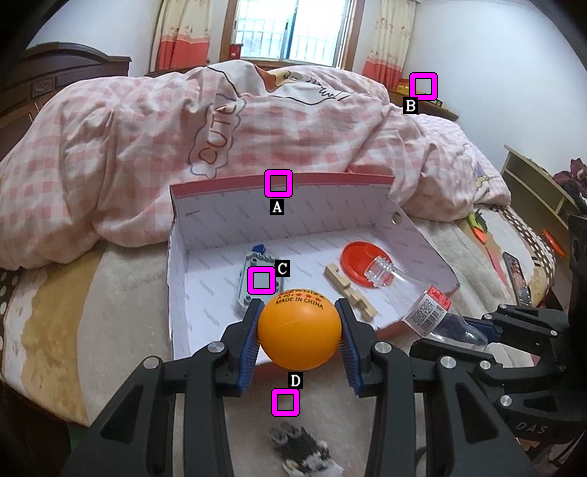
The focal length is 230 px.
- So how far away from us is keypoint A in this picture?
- 0.230 m
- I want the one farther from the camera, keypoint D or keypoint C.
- Keypoint C
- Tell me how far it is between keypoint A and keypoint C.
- 0.103 m
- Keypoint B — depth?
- 1.876 m
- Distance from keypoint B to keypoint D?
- 3.079 m
